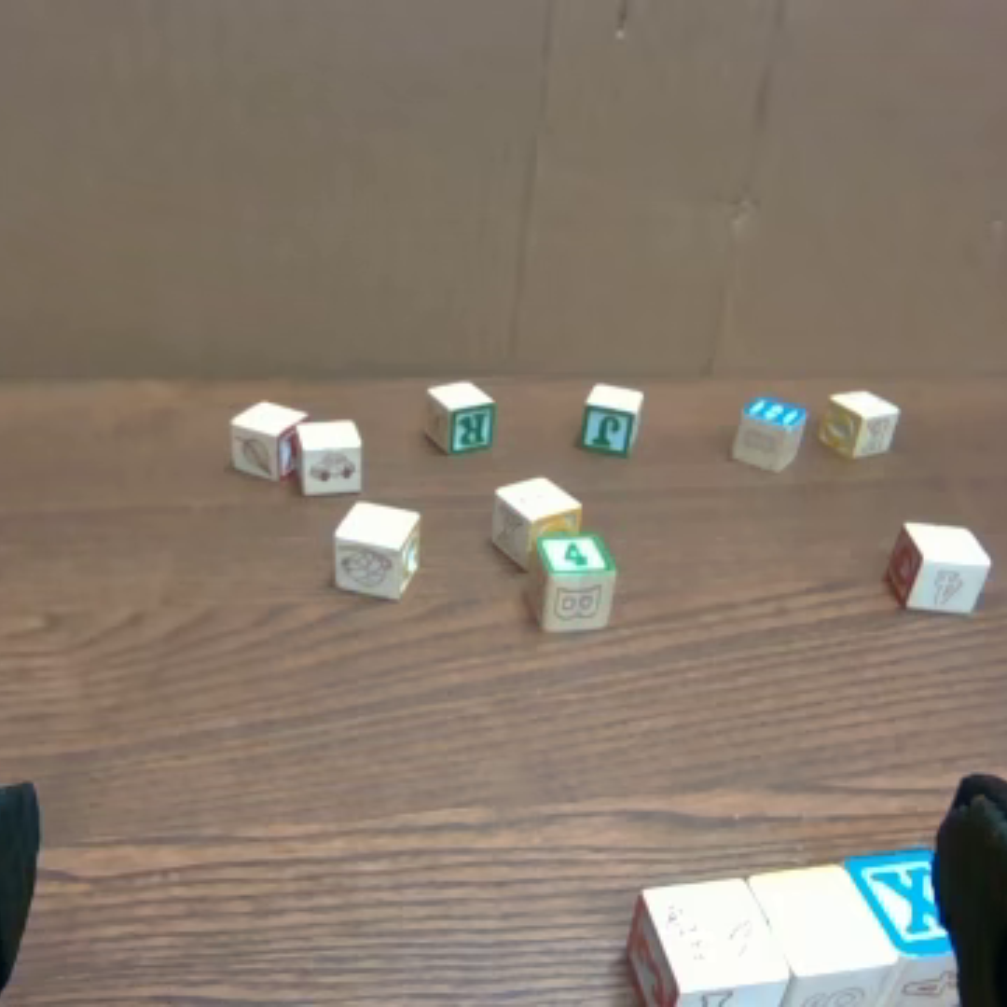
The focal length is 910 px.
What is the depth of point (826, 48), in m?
0.564
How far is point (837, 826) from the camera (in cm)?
30.9
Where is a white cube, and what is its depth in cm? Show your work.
Location: (941, 563)
Endpoints: (933, 611), (943, 528)
Span in the image = sqrt((943 - 933)**2 + (611 - 528)**2) = 84 px
True span ~ 3.9 cm
Depth = focal length * true span / span in the image = 910 * 3.9 / 84 = 42.2 cm
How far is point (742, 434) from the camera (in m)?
0.538
